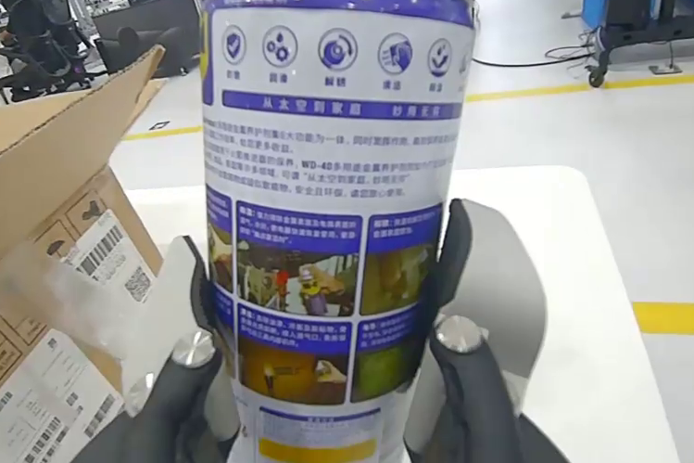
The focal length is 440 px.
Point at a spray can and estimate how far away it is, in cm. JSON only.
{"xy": [336, 41], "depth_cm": 7.4}
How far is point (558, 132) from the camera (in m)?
1.806
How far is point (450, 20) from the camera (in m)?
0.079
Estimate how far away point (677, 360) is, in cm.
92.6
